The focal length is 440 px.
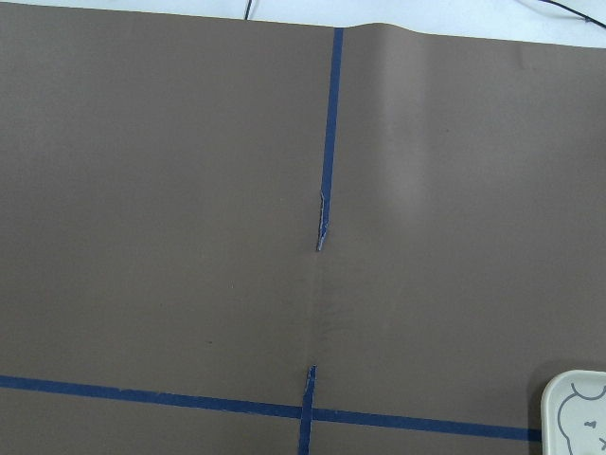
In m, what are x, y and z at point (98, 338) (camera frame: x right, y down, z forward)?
(-0.189, 0.100, 0.406)

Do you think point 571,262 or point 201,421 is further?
point 571,262

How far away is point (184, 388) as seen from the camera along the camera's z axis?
39.5cm

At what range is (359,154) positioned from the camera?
1.488 ft

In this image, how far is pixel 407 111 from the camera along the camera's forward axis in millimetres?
466

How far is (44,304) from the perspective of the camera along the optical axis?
41.4 centimetres

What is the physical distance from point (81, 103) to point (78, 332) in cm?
24.0

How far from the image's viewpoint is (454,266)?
1.386 ft

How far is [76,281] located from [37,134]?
167 mm

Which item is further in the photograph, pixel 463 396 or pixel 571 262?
pixel 571 262

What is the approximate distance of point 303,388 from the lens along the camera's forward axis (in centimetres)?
39.4

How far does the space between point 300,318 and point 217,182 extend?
159mm

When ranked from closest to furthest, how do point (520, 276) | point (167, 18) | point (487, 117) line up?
point (520, 276) → point (487, 117) → point (167, 18)

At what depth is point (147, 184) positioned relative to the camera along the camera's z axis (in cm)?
44.6

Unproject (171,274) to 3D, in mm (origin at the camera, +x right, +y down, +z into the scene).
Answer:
(-126, 42, 422)

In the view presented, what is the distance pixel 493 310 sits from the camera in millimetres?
411

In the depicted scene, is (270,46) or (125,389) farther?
(270,46)

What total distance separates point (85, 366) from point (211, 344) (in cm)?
11.5

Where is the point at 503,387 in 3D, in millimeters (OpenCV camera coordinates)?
(179, 140, 394)

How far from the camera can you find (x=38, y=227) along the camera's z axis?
43.4 cm

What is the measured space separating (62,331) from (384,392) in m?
0.30

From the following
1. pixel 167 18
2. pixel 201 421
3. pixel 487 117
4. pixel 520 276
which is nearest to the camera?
pixel 201 421

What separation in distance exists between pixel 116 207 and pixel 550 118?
457mm
